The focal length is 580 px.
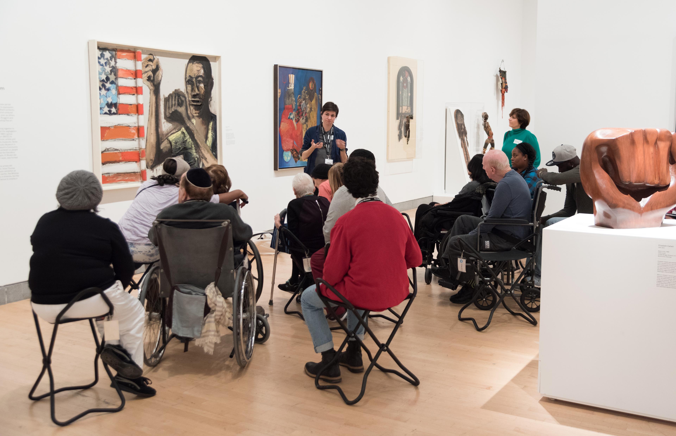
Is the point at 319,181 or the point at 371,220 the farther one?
the point at 319,181

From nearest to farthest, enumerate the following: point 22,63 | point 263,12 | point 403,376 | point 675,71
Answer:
point 403,376 → point 22,63 → point 675,71 → point 263,12

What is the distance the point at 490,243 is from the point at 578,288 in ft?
5.40

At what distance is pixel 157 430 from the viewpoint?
2908 mm

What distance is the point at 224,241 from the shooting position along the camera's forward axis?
3445 millimetres

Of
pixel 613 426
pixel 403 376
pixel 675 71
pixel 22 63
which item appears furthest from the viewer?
pixel 675 71

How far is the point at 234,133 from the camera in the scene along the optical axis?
24.4 feet

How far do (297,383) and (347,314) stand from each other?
58 cm

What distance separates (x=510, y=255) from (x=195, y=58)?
4295 mm

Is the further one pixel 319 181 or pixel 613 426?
pixel 319 181

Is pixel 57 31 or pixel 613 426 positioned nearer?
pixel 613 426

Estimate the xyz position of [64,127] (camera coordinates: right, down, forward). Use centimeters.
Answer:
(-257, -85, 550)

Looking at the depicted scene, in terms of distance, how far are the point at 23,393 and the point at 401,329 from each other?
2567 millimetres

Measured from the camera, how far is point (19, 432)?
289 cm

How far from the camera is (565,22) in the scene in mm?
6922

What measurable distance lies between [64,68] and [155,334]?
2.90m

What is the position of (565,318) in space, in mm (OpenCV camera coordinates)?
(1234, 543, 3166)

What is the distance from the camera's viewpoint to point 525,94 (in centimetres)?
1620

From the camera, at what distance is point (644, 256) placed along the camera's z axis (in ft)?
9.80

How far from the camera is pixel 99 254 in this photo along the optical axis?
118 inches

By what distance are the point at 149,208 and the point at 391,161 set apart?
7.23m

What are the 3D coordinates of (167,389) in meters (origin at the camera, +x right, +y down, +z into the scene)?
(-0.99, 1.00, 3.41)

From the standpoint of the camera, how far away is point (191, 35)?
679 cm
